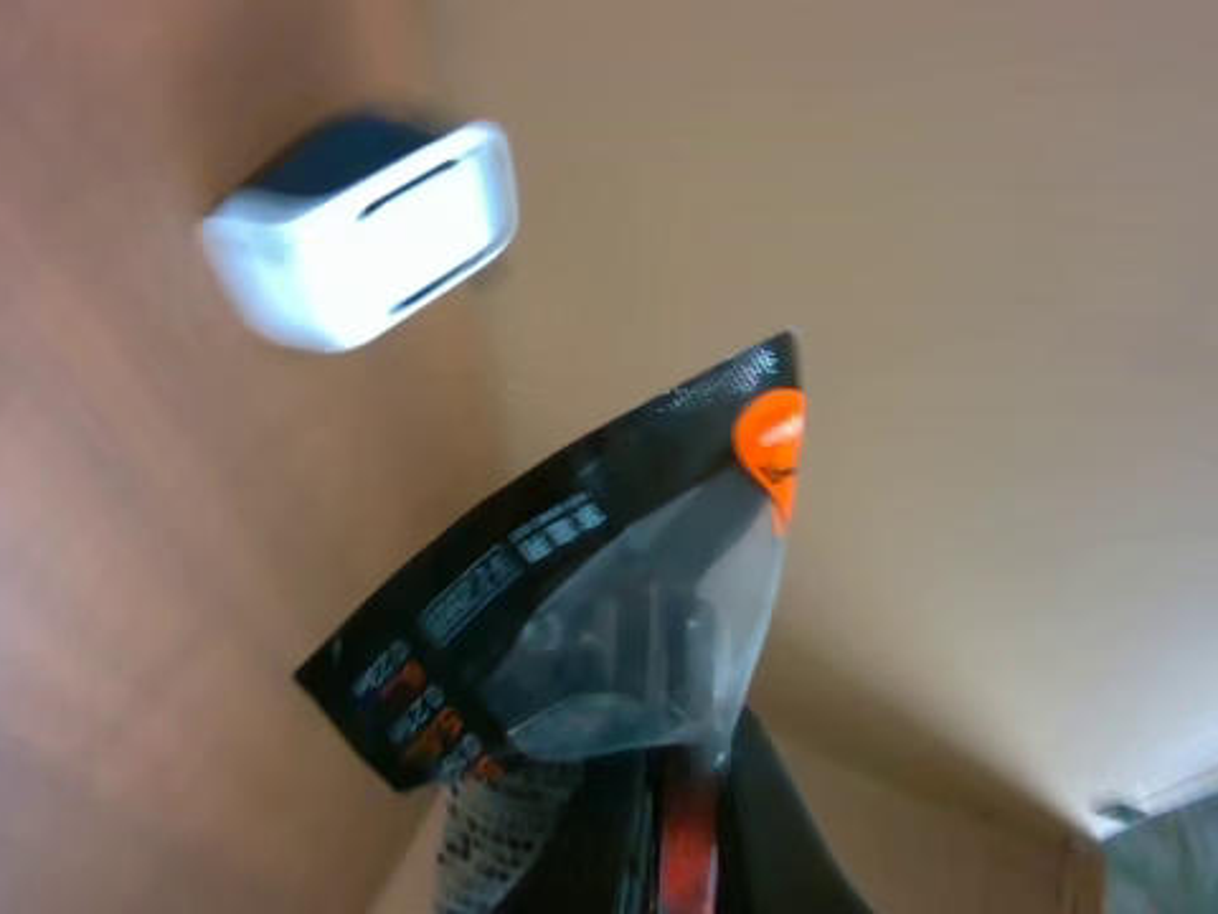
Q1. Measure the white barcode scanner at pixel (371, 217) for me, longest side. I need it in cm. Number only.
A1. 16.3

Q2. Camera distance of the white barcode scanner at pixel (371, 217), in cm? Number only.
A2. 39.2

